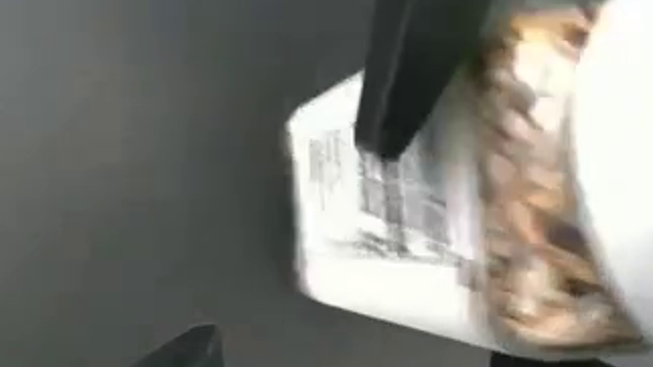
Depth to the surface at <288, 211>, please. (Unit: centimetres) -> 15.0 cm
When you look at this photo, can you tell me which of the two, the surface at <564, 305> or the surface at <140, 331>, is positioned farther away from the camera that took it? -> The surface at <140, 331>
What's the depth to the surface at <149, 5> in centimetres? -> 14.1 cm
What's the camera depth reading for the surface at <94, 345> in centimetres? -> 13.2 cm
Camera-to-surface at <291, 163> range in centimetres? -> 15.0 cm
